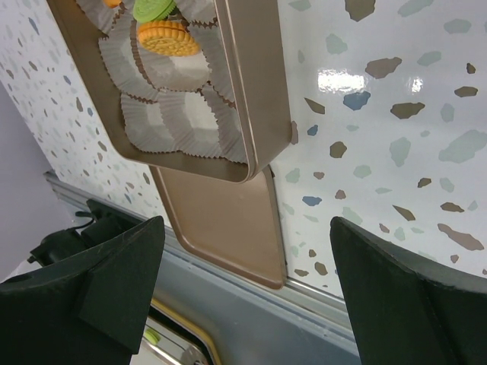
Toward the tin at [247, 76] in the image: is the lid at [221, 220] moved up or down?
up

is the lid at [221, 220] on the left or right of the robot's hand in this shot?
left

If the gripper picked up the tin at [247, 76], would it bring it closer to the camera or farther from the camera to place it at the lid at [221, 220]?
farther

